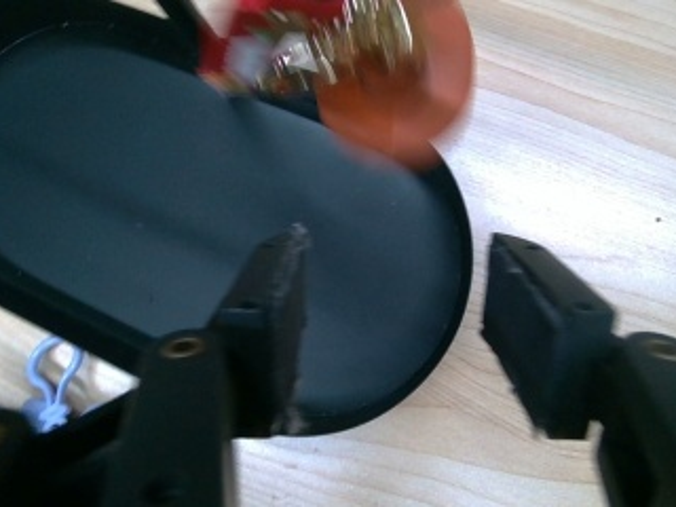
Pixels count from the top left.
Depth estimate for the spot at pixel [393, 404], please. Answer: 20.6 centimeters
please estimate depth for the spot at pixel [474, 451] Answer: 20.7 centimeters
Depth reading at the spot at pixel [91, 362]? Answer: 23.9 centimeters
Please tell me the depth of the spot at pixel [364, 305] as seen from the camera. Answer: 22.1 centimeters
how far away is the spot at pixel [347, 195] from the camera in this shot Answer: 22.7 centimeters
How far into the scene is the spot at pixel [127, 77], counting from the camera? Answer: 25.3 centimeters
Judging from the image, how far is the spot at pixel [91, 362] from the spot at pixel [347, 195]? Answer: 15.6 centimeters
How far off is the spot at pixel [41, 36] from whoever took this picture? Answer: 26.3 centimeters
